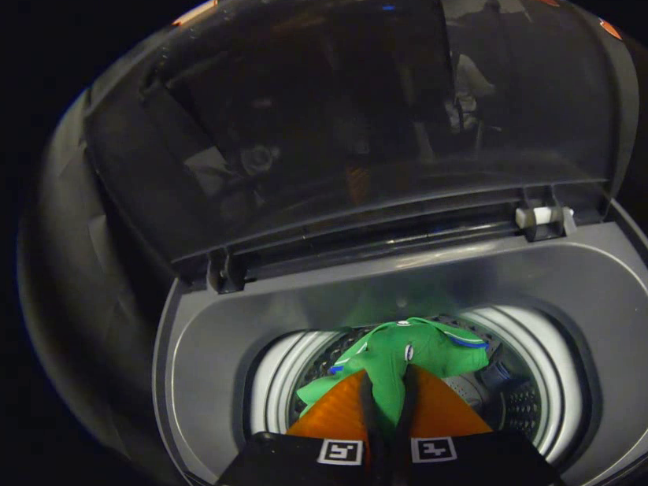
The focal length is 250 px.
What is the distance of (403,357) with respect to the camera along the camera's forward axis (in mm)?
127

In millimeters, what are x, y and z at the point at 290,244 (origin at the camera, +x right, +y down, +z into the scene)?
(-21, 1, 160)

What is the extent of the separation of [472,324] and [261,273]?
0.536 feet

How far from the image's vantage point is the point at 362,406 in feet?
0.272

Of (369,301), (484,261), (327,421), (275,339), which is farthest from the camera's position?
(275,339)

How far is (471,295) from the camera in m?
0.140

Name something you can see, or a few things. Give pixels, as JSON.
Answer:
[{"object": "dark see-through lid", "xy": [352, 117]}, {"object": "drum", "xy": [525, 405]}, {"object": "washing machine", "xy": [612, 306]}]

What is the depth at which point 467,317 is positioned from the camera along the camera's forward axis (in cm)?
16.0

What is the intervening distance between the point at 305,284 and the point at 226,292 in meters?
0.056

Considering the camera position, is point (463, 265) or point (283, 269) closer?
point (463, 265)

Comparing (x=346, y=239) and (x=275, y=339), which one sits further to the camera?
(x=275, y=339)

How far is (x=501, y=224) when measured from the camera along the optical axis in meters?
0.121

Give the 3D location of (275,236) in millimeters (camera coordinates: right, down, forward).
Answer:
(-31, -5, 158)

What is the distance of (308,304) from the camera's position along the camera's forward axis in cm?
15.9

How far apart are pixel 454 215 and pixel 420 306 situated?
0.236ft

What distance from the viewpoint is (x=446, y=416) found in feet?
0.208

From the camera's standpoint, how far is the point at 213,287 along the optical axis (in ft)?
0.500

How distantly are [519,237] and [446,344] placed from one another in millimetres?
90
